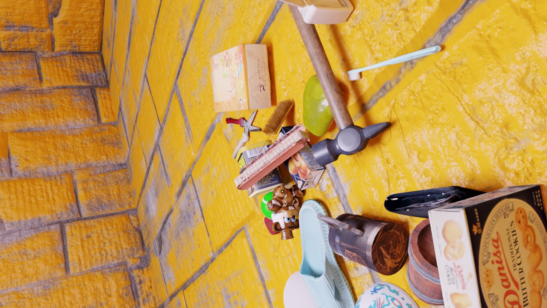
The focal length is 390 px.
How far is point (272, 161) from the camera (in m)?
0.753
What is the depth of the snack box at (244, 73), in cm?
94.9
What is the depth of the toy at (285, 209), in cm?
83.7
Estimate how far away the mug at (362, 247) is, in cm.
62.8
